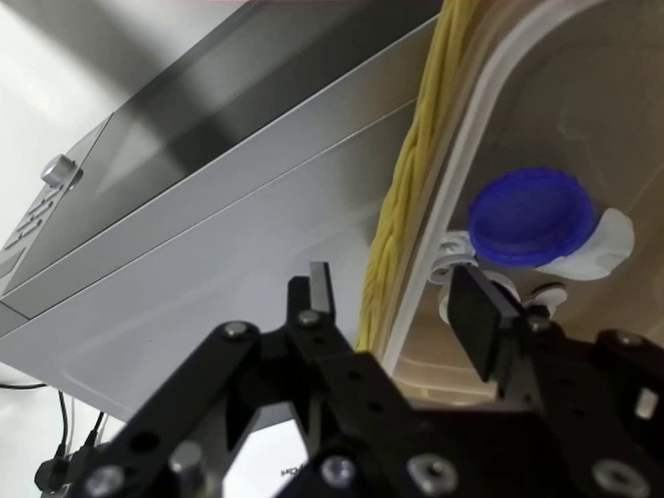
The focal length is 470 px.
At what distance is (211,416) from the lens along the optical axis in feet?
0.319

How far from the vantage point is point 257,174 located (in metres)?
0.218

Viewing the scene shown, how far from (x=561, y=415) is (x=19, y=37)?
20.13 inches

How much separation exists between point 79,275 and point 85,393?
0.149 metres

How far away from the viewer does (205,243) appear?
9.85 inches

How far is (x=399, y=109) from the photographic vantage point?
197mm

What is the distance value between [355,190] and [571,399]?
14.8cm

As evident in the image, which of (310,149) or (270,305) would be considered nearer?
(310,149)

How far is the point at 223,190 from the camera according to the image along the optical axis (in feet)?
0.738

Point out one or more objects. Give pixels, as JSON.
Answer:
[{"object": "blue lid", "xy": [532, 216]}, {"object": "clear plastic tub", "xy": [473, 127]}]

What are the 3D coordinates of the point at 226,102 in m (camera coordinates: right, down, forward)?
(-0.058, -0.080, 0.253)

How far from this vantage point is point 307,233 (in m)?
0.246

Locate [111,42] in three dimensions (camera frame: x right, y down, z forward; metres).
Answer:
(-0.202, -0.190, 0.416)

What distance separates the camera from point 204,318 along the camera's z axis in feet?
0.972

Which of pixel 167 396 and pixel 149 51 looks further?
pixel 149 51

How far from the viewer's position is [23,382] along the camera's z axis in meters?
0.857

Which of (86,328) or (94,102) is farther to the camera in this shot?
(94,102)

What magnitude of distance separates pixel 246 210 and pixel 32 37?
0.341 meters
